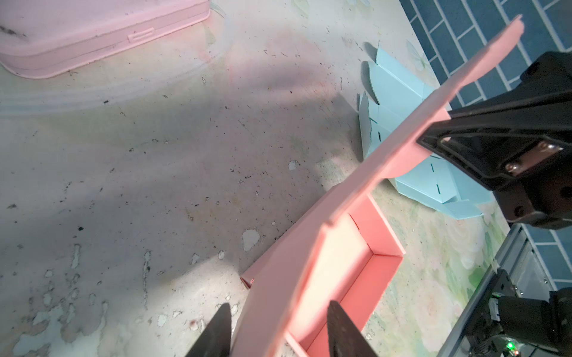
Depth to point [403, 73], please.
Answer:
~17.3 inches.
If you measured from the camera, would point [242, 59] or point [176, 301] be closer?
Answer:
Point [176, 301].
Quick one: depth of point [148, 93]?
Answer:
~7.9 inches.
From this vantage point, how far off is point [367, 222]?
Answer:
~9.3 inches.
